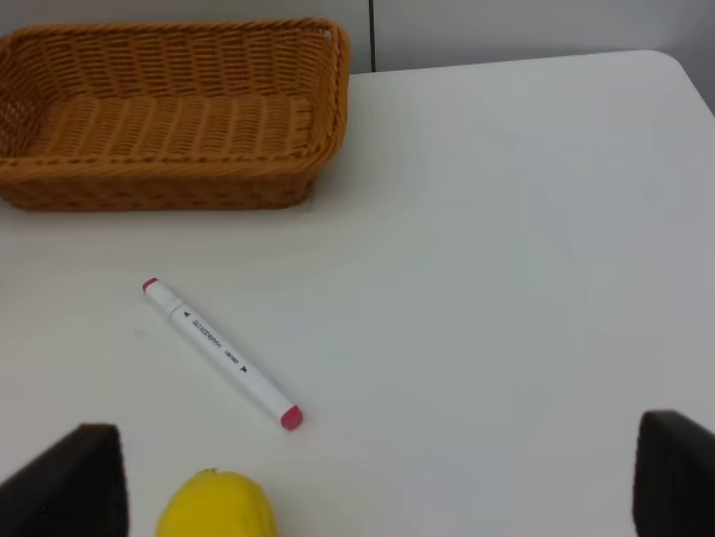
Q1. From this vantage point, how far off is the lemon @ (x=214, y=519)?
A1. 33.3 cm

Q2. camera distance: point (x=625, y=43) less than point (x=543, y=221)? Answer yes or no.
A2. no

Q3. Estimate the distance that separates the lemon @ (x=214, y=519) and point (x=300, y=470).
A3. 7.6 cm

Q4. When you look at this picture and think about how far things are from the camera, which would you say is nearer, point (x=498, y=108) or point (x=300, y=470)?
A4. point (x=300, y=470)

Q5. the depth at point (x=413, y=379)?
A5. 43.6 cm

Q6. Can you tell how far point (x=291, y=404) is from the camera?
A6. 41.2 cm

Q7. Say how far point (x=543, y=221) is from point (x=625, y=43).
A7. 25.0 cm

